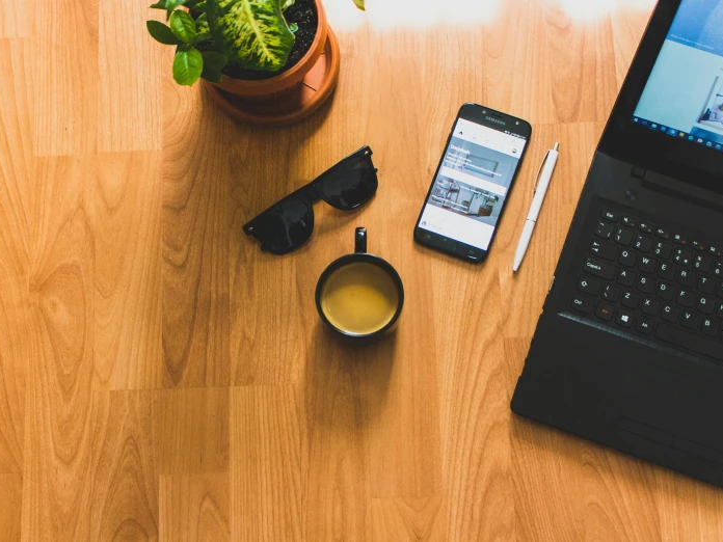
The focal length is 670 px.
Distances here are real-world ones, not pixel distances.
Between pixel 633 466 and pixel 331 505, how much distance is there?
0.32 metres

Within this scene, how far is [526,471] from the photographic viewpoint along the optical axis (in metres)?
0.71

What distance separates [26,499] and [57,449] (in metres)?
0.06

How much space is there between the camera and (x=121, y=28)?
0.78 meters

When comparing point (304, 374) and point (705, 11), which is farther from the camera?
point (304, 374)

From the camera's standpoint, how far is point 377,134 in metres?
0.77

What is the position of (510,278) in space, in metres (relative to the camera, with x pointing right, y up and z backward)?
(0.16, -0.01, -0.74)

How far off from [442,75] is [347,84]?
109 mm

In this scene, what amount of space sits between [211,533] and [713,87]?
2.21ft

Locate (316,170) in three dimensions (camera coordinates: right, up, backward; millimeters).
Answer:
(-51, 114, -765)

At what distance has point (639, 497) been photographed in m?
0.71

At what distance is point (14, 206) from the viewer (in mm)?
761

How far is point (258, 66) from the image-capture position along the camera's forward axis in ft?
1.91

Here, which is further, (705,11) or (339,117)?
(339,117)

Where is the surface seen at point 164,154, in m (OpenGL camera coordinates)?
(-0.23, 0.13, -0.77)

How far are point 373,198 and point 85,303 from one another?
1.12ft

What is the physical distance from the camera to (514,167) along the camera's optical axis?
75 cm

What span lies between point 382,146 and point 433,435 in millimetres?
324

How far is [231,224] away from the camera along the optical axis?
75 centimetres

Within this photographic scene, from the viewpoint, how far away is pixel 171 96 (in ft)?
2.54
